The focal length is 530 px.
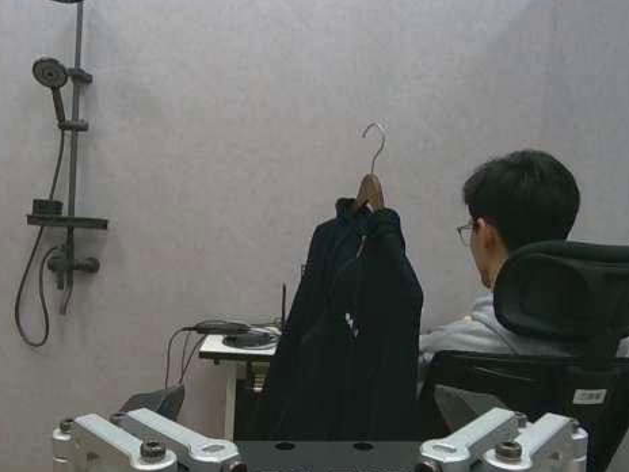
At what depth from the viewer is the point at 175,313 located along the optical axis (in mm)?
2092

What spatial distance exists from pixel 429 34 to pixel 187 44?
95.2cm

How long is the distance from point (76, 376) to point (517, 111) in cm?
206.9

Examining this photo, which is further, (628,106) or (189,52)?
(189,52)

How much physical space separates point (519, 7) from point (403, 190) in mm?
860

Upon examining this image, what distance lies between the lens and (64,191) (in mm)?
2054

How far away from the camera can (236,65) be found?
6.957 feet

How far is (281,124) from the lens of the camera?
7.004 feet

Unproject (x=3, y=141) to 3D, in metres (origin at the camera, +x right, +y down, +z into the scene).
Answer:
(-1.216, -0.370, 2.038)

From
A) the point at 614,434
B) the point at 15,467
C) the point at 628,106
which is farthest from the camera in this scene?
the point at 15,467

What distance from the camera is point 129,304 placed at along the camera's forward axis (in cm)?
207.6

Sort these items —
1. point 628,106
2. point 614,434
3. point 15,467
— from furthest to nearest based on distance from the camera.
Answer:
point 15,467, point 628,106, point 614,434

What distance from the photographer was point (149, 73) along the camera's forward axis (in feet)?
6.86

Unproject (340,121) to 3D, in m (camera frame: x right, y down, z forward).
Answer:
(0.104, -0.452, 2.156)

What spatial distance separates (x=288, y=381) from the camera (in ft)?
3.49

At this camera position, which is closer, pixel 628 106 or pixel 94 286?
pixel 628 106

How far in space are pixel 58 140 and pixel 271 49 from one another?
2.976 feet

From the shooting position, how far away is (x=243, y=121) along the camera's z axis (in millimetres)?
2122

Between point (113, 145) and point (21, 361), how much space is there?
939 millimetres

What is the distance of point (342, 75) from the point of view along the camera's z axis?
2.16m

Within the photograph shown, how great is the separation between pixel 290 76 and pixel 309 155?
0.32 meters

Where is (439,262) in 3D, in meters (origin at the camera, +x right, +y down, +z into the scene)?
(0.508, 0.110, 2.189)

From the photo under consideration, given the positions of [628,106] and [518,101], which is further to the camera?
[518,101]
